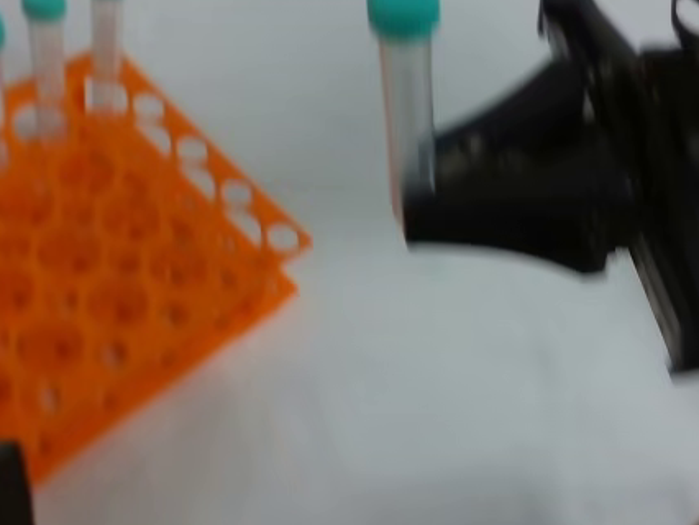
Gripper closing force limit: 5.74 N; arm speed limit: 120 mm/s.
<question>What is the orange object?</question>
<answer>It is a rack with holes for holding tubes.</answer>
<question>Estimate the true distance between the rack at 53,292 and the tube at 404,92. A rough figure will do.</question>
<answer>25 cm</answer>
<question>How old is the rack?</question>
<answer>Can't tell from a photo.</answer>
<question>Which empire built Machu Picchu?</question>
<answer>The Inca Empire built Machu Picchu.</answer>
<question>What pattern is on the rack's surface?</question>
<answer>It is covered in round holes of different sizes.</answer>
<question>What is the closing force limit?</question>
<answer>5.74 N.</answer>
